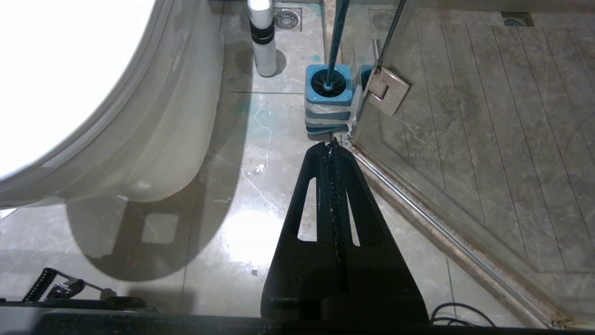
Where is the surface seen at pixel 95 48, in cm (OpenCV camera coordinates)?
(-25.3, -14.9, 37.5)

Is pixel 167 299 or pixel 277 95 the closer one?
pixel 167 299

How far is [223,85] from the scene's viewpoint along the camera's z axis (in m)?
0.85

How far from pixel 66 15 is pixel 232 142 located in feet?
1.42

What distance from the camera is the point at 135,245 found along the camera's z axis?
68.0cm

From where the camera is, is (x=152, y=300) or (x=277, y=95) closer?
(x=152, y=300)

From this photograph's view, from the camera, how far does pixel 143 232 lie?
0.69 meters

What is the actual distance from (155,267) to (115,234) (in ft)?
0.41

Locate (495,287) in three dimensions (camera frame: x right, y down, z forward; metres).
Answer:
(0.398, 0.241, 0.605)

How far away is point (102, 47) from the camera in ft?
1.23

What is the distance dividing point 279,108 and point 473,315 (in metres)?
0.66

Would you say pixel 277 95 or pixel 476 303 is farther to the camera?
pixel 277 95

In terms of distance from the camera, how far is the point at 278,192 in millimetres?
726

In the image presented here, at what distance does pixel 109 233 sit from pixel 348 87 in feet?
2.08

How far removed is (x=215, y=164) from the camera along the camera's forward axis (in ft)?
2.48

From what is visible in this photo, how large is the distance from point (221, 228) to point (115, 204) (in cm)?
26.8

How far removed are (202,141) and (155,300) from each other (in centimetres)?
37.1

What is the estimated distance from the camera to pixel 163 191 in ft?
2.25

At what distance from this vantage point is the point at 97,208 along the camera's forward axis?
28.07 inches

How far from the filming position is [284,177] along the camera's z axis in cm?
74.2

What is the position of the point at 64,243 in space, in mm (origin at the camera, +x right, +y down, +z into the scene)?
(-533, 171, 684)
